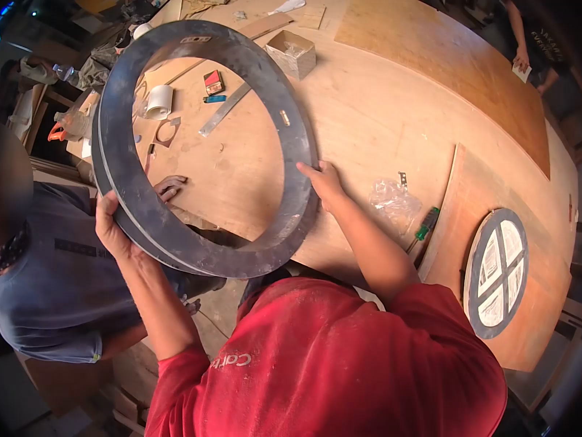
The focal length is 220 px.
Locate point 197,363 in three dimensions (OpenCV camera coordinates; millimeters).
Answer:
(-145, 230, 277)

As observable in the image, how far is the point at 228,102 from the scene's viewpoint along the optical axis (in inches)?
24.85

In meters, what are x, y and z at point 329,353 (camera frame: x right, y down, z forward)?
(0.043, 0.142, 0.204)

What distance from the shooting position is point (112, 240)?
8.62 inches

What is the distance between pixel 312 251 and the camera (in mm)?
608

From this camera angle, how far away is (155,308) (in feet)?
0.944

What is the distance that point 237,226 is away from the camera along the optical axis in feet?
2.053

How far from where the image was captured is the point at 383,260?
0.385 metres

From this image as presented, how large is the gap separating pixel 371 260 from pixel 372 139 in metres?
0.369

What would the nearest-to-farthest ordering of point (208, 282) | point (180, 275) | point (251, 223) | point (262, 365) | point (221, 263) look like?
point (262, 365), point (221, 263), point (251, 223), point (180, 275), point (208, 282)

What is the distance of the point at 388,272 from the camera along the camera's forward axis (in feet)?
1.221

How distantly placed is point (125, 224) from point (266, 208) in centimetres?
42.6

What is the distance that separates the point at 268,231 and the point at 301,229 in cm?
7.2

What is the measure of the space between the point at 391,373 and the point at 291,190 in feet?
1.476

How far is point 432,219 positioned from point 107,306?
0.886 meters

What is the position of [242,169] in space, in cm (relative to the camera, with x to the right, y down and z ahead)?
(-13.9, -14.3, 63.0)

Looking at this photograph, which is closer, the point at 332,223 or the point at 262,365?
the point at 262,365

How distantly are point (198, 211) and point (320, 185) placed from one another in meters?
0.383

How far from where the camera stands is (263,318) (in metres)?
0.321

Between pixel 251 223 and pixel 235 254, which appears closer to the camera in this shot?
pixel 235 254

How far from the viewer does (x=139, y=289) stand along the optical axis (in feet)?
0.892

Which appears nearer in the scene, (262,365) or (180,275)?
(262,365)

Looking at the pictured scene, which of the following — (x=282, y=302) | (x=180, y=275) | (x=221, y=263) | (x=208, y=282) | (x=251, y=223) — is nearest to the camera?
(x=221, y=263)
